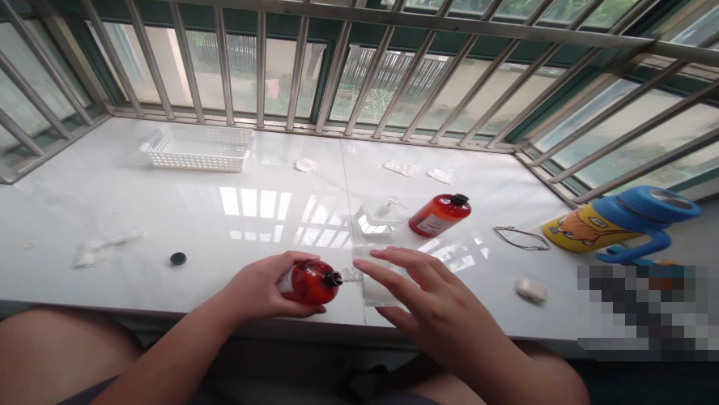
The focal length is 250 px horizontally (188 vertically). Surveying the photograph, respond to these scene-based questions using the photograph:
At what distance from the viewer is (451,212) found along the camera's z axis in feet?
1.822

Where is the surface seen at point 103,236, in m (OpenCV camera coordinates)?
(-0.486, 0.094, 0.386)

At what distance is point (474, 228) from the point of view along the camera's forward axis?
1205 mm

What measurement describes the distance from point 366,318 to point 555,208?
74.8 cm

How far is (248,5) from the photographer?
431 mm

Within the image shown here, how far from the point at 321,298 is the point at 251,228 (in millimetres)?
1248

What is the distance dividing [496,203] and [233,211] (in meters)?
1.180

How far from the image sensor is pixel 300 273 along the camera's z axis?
35.5cm

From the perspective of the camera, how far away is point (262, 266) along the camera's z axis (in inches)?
13.65

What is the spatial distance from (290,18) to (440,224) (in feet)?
2.339

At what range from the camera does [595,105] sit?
2.810 feet

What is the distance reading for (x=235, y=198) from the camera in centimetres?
116.3

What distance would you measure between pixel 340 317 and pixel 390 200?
28.1cm

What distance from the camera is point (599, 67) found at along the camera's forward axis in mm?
783

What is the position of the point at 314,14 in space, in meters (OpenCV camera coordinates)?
(-0.093, -0.548, 0.483)

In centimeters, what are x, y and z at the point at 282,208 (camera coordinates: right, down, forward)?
(-41.6, 4.4, 131.7)

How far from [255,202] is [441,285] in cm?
106.9

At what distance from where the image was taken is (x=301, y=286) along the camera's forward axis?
0.353 meters
